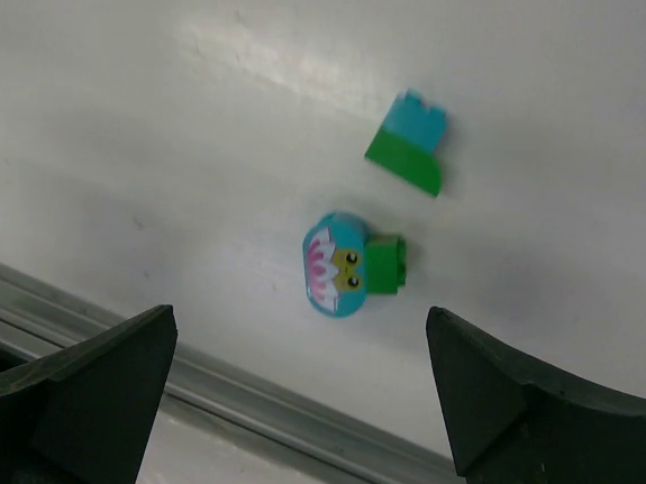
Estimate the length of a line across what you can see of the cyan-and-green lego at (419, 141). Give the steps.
Actual size ≈ 4.2 cm
Opposite edges: (400, 177), (438, 108)
Size in the image = √((438 - 400)² + (177 - 108)²) = 79 px
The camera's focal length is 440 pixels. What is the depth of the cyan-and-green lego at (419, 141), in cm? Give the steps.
Distance from the camera = focal length · actual size / size in the image = 440 · 4.2 / 79 = 23.4 cm
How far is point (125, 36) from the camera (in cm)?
29.2
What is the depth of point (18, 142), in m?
0.33
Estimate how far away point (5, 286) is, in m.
0.38
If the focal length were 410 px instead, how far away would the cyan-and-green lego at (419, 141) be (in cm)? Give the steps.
Distance from the camera = focal length · actual size / size in the image = 410 · 4.2 / 79 = 21.8 cm
